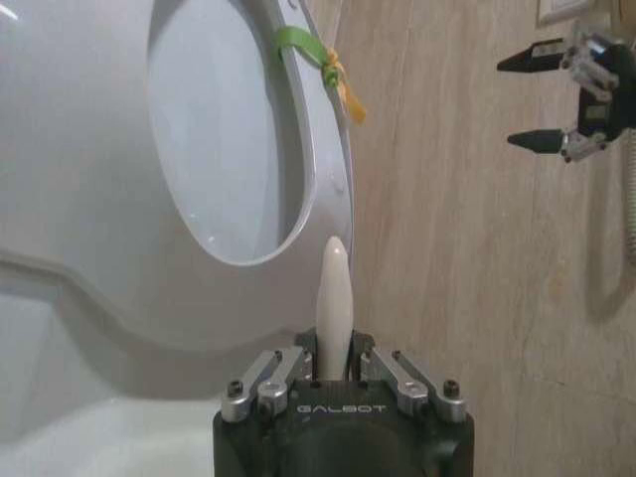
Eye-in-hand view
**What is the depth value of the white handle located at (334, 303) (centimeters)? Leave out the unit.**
18.1

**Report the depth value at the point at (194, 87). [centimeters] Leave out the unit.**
36.3

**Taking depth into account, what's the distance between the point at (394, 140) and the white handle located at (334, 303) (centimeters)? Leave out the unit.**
69.9

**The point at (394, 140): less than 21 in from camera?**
no

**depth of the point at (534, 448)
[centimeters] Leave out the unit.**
52.6

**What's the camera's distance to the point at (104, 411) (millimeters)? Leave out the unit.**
266

